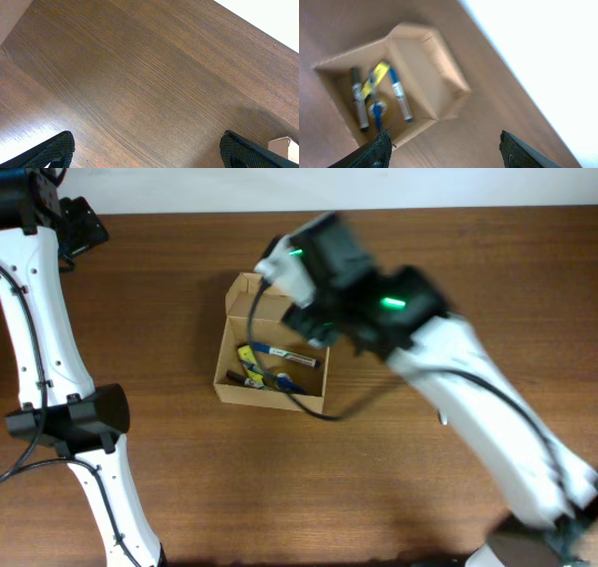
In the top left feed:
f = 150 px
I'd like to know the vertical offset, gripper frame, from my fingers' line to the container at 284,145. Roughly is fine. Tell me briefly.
Looks like 18 cm down.

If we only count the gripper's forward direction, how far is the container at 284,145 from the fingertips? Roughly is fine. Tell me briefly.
That'd be 16 cm.

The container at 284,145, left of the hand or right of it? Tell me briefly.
Hmm, right.

